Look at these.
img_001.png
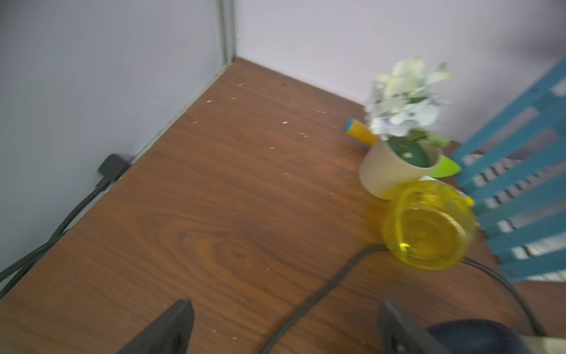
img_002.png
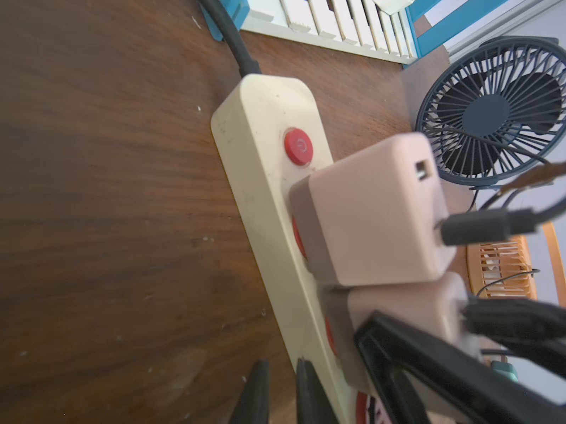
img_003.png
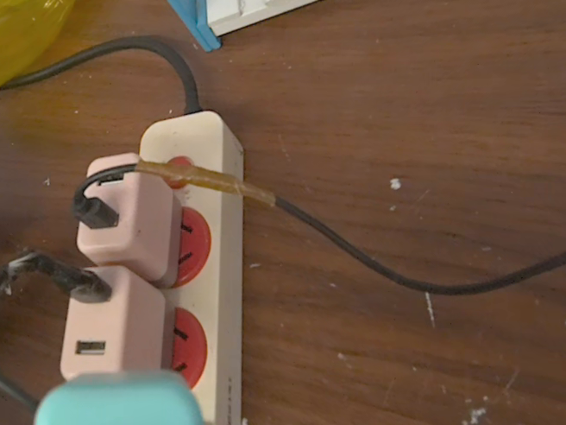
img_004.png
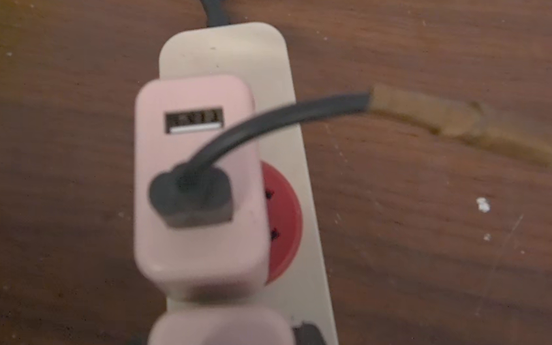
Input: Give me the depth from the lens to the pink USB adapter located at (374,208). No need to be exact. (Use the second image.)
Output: 86 millimetres
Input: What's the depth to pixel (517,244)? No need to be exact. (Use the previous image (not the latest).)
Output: 255 millimetres
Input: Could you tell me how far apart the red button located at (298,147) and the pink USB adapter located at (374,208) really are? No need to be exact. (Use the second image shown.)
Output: 46 millimetres
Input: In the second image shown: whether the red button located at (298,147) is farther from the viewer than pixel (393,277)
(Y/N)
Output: Y
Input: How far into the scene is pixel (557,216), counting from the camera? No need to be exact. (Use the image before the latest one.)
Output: 255 millimetres
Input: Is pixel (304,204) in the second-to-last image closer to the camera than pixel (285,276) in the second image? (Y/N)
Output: N
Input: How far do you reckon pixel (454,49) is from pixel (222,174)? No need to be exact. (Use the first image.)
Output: 441 millimetres
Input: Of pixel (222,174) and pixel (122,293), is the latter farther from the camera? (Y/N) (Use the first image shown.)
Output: N
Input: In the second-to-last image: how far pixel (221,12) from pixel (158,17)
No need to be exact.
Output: 59 millimetres
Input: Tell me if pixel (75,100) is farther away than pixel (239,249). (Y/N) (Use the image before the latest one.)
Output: Y
